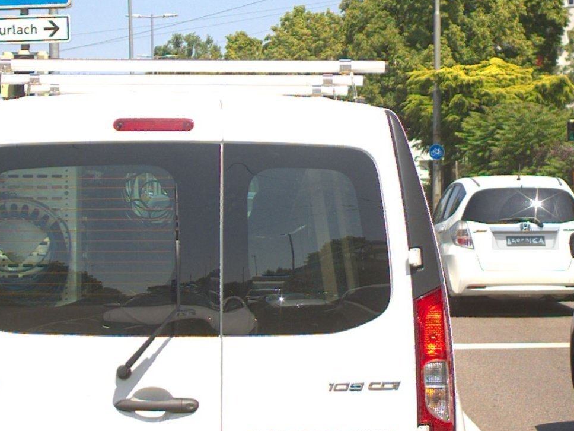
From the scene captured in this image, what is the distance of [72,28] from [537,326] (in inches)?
339

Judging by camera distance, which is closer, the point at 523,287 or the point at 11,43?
the point at 523,287

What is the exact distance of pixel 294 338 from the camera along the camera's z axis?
18.4ft

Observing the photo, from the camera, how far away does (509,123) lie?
234 ft

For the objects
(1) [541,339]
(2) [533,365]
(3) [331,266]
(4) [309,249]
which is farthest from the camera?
(1) [541,339]

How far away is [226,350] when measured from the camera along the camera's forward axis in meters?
5.52

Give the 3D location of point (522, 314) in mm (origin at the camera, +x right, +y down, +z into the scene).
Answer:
(2531, 1061, 21953)

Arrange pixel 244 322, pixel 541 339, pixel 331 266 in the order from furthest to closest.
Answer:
1. pixel 541 339
2. pixel 331 266
3. pixel 244 322

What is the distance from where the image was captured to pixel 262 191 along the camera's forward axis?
18.7 ft

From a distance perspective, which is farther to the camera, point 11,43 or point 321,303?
point 11,43

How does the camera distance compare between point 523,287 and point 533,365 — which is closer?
point 533,365

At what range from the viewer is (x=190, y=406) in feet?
18.4

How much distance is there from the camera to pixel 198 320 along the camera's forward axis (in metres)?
5.61

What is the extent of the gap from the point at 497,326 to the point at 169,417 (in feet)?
48.6

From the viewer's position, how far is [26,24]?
2609 centimetres

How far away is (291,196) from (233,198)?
17cm

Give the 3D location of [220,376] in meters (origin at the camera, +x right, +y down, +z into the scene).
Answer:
(-0.18, 0.44, 5.61)

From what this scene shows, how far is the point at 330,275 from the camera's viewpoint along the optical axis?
6079mm

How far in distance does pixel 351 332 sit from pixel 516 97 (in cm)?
7444

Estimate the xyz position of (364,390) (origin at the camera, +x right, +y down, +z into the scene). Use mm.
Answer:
(216, 481, 5625)

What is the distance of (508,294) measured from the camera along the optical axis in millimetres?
21071

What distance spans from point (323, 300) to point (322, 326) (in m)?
0.79

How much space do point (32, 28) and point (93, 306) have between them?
65.6ft
